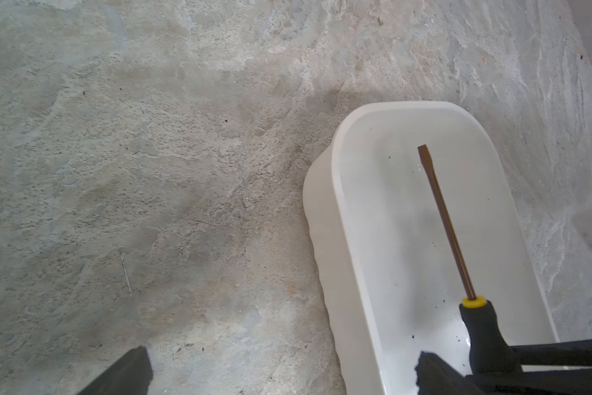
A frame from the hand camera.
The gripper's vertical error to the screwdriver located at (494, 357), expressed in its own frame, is 3.3in down.
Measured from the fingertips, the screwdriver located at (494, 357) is 6.4in away.
